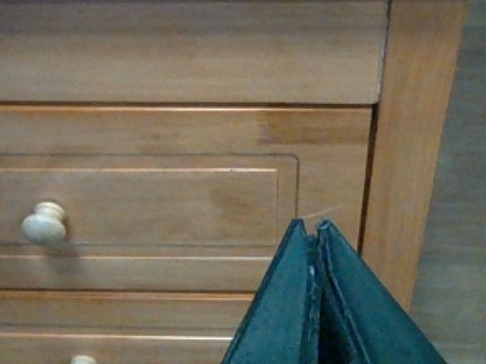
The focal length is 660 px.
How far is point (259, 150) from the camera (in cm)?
35.4
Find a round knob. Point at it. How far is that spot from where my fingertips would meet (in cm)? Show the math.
Where the fingertips would meet: pixel (292, 236), depth ≈ 10.0 cm
Round knob: pixel (45, 228), depth ≈ 36.3 cm
Ahead = object depth − fingertip depth = 36.3 − 10.0 = 26.3 cm
Right of the fingertips ≈ -11.6 cm
Down from the fingertips ≈ 5.5 cm
Distance = √(ahead² + right² + down²) = √(26.3² + (-11.6)² + 5.5²) = 29.3 cm
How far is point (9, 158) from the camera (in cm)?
36.1
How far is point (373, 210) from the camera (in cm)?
37.2
